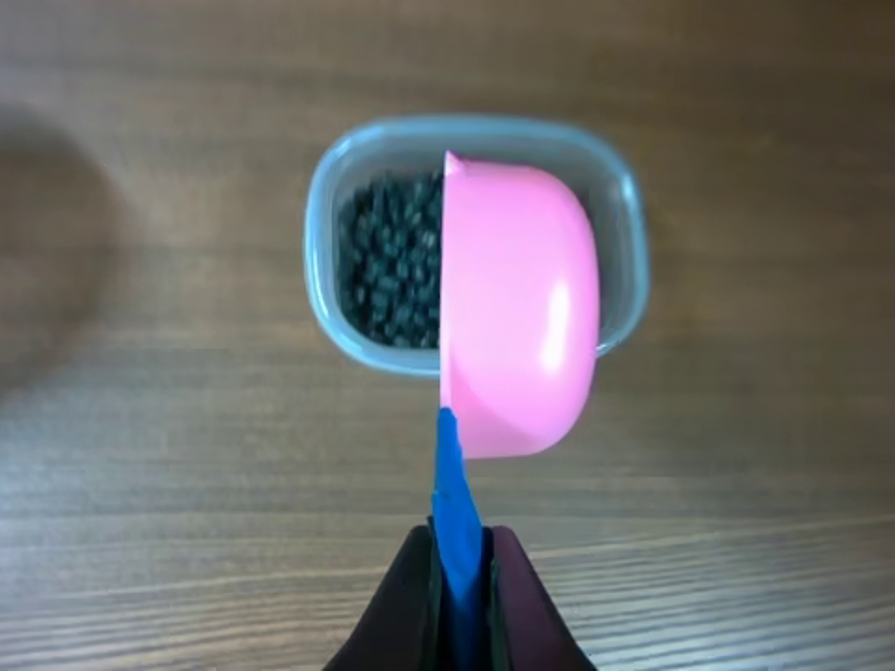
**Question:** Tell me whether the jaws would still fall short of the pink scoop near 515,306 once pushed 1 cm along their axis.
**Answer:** yep

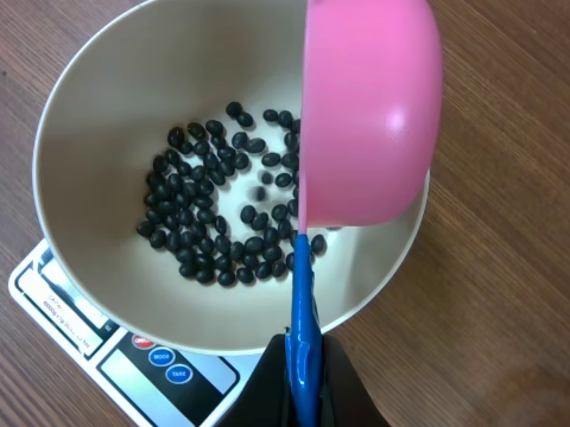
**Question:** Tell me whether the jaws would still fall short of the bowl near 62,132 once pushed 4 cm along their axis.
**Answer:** yep

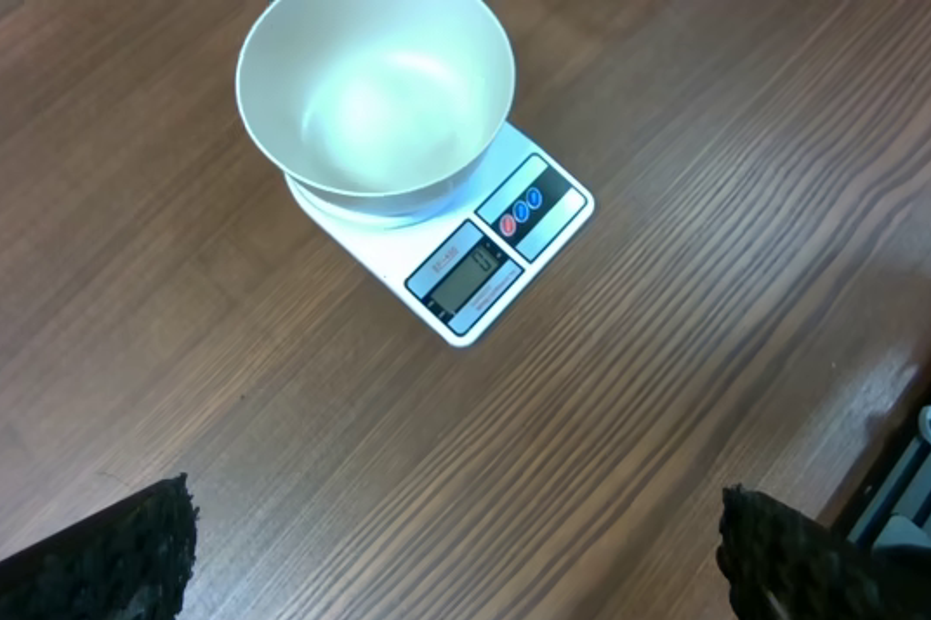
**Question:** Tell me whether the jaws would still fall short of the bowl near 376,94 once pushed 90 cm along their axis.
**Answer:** nope

